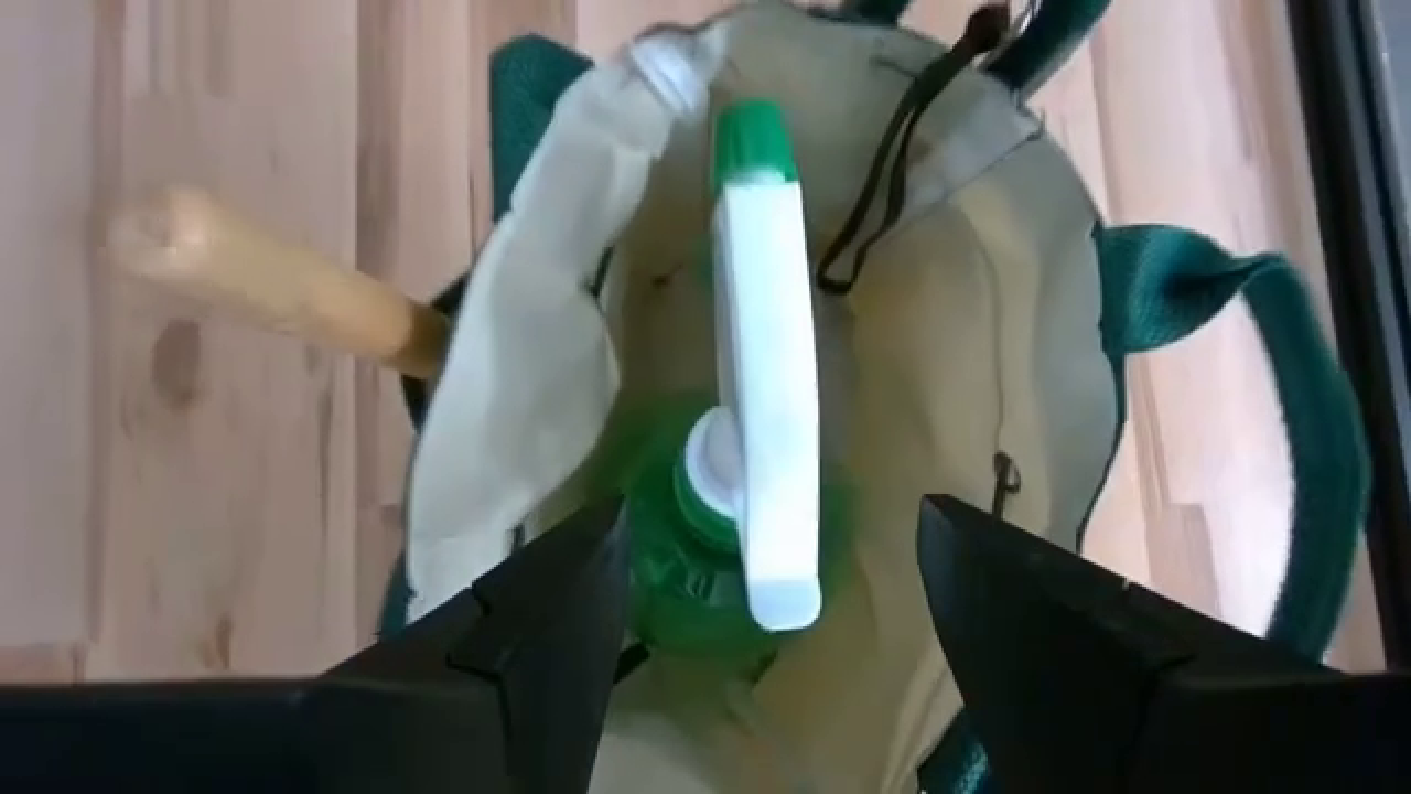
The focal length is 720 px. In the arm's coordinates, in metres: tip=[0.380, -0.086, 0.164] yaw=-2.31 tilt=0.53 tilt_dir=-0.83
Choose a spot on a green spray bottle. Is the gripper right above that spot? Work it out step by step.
Green spray bottle: pixel (746, 477)
Where the gripper would land: (775, 519)
Offset right in the image: about -0.005 m
Offset up in the image: about 0.007 m
Image right, in the arm's axes = (cos(yaw), sin(yaw)) = (cos(-2.31), sin(-2.31)) = (-0.674, -0.739)
Image up, in the arm's axes = (-sin(yaw), cos(yaw)) = (0.739, -0.674)
Move = offset right * image right + offset up * image up = -0.005 * (-0.674, -0.739) + 0.007 * (0.739, -0.674) = (0.009, -0.001) m
Goal = tip + move = (0.380, -0.086) + (0.009, -0.001) = (0.389, -0.087) m
Length of the move = sqrt(0.009^2 + (-0.001)^2) = 0.009 m
Lined up (within 0.02 m)? 0.009 < 0.02, so yes
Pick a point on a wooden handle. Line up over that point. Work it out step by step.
Wooden handle: pixel (270, 279)
Where the gripper would land: (775, 519)
Offset right in the image: about -0.085 m
Offset up in the image: about 0.039 m
Image right, in the arm's axes = (cos(yaw), sin(yaw)) = (cos(-2.31), sin(-2.31)) = (-0.674, -0.739)
Image up, in the arm's axes = (-sin(yaw), cos(yaw)) = (0.739, -0.674)
Move = offset right * image right + offset up * image up = -0.085 * (-0.674, -0.739) + 0.039 * (0.739, -0.674) = (0.086, 0.037) m
Goal = tip + move = (0.380, -0.086) + (0.086, 0.037) = (0.466, -0.049) m
Length of the move = sqrt(0.086^2 + 0.037^2) = 0.094 m
Lined up already (within 0.02 m)? 0.094 >= 0.02, so no
